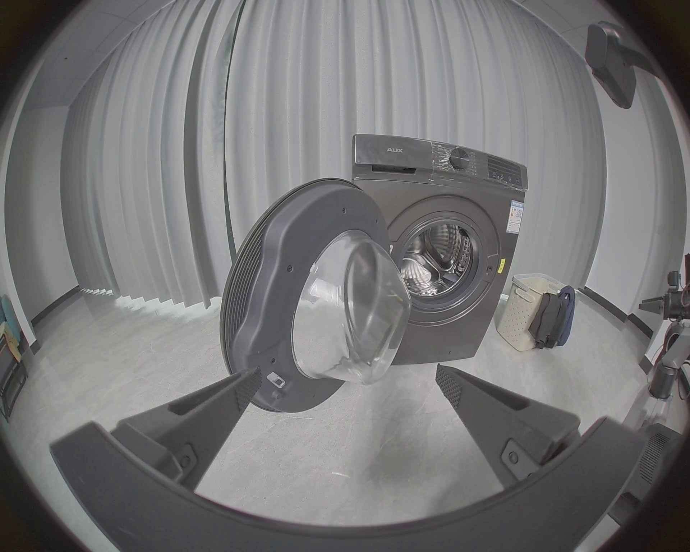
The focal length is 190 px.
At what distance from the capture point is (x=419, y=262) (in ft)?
2.807

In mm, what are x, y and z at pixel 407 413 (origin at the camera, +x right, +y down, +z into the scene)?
(224, 493, 555)

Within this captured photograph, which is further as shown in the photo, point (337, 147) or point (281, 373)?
point (337, 147)

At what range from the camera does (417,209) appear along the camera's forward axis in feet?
1.646

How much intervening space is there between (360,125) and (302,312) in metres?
1.025

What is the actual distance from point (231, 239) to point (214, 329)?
1.785 ft

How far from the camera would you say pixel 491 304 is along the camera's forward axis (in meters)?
0.617

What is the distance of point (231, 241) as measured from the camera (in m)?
1.020

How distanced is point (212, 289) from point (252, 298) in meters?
1.184

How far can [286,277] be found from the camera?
0.707 ft

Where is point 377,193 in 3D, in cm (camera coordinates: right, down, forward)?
(9.2, -22.6, 48.5)

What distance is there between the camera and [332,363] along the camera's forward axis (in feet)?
0.822

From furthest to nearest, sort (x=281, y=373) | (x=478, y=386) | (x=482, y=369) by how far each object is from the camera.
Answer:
(x=482, y=369) → (x=281, y=373) → (x=478, y=386)

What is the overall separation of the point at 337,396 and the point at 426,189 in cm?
76.2

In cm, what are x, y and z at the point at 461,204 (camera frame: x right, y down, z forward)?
(35.1, -21.3, 48.5)

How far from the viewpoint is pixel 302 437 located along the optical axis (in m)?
0.478

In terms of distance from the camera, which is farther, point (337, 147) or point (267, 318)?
point (337, 147)

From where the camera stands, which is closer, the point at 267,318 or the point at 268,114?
the point at 267,318

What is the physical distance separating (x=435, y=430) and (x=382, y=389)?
24.9 cm

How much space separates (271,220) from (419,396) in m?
0.769

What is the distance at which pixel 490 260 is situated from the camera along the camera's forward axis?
1.819 ft

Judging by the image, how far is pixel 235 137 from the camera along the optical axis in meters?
0.804

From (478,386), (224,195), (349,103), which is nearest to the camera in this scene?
(478,386)
